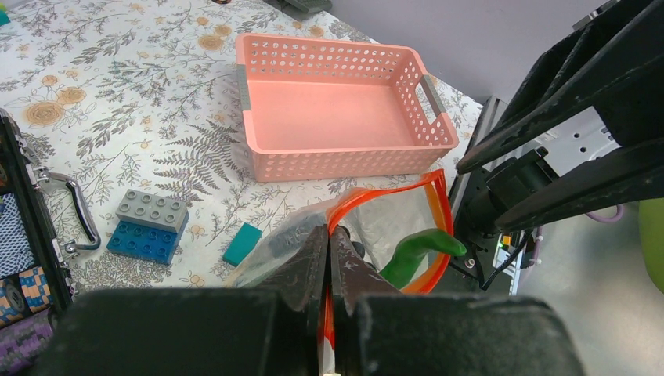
how much further does the gripper need to advance to be level with the teal brick located at 242,244
(in cm)
=> 12.7
how much further does the gripper need to advance to be level with the pink basket located at 337,117
(in cm)
=> 36.6
how much further does the gripper need to advance to be level with the blue-and-grey brick located at 149,222
(in cm)
=> 12.6
Relative to my gripper, is the blue-and-grey brick located at 149,222 on the left or the right?
=> left
